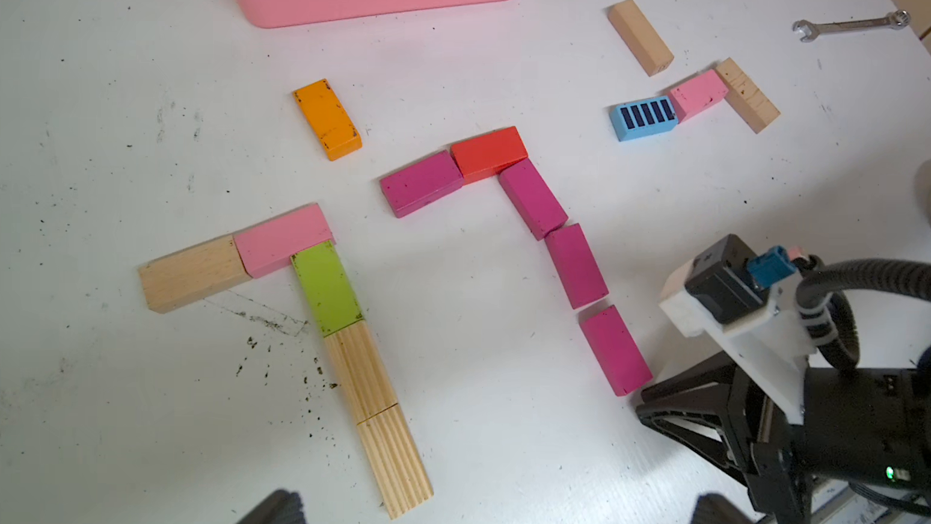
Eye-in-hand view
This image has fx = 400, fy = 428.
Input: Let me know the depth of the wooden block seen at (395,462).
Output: 25.7 centimetres.
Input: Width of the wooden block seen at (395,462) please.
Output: 2.9 centimetres.
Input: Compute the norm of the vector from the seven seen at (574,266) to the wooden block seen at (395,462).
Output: 18.3 centimetres.
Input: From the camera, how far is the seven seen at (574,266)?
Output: 31.6 centimetres.
